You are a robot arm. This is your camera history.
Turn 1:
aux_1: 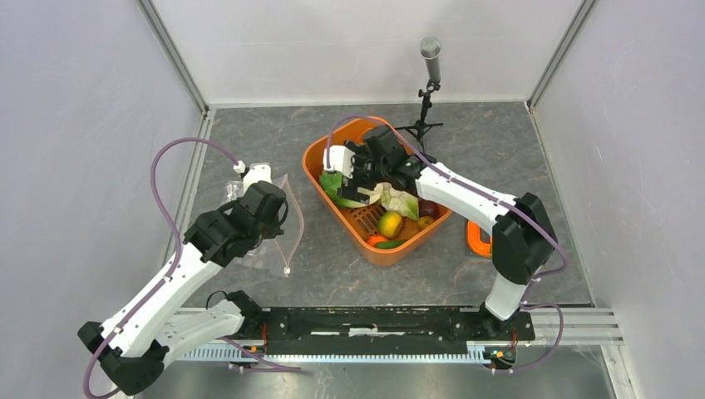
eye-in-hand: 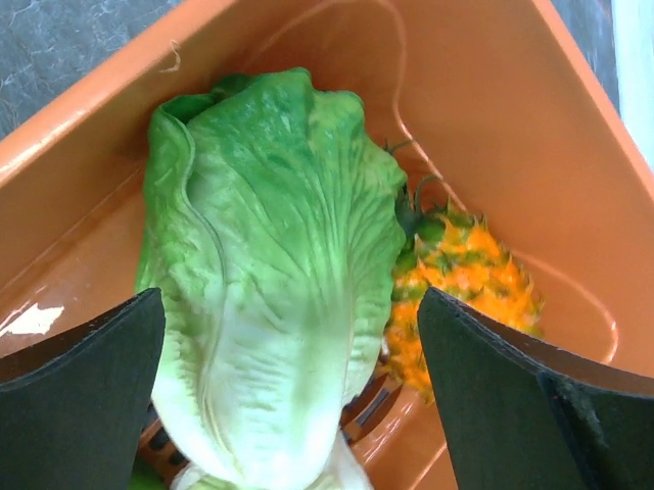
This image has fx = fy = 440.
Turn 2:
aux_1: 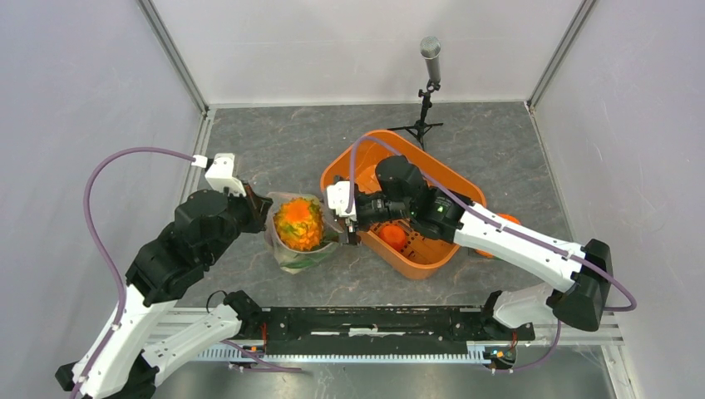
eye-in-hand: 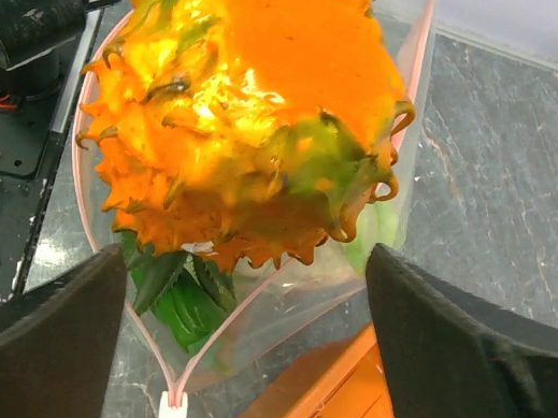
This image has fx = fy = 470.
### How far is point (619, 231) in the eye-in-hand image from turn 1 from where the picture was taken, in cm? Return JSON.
{"answer_cm": 22.0}

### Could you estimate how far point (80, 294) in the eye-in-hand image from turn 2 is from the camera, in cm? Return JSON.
{"answer_cm": 10.3}

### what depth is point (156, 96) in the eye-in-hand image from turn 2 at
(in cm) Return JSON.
{"answer_cm": 11.1}

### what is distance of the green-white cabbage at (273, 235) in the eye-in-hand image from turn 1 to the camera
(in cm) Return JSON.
{"answer_cm": 16.1}

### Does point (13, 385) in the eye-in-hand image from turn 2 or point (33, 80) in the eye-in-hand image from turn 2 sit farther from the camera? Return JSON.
{"answer": "point (33, 80) in the eye-in-hand image from turn 2"}

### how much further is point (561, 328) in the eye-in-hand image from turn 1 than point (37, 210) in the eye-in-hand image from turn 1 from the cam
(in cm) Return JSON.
{"answer_cm": 12.8}

